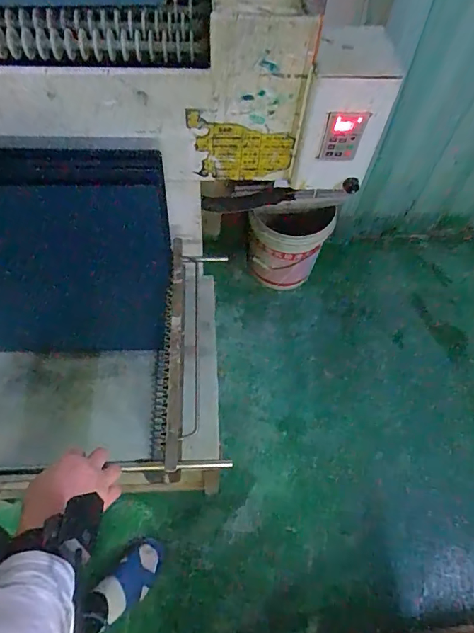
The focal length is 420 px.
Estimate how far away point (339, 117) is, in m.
0.604
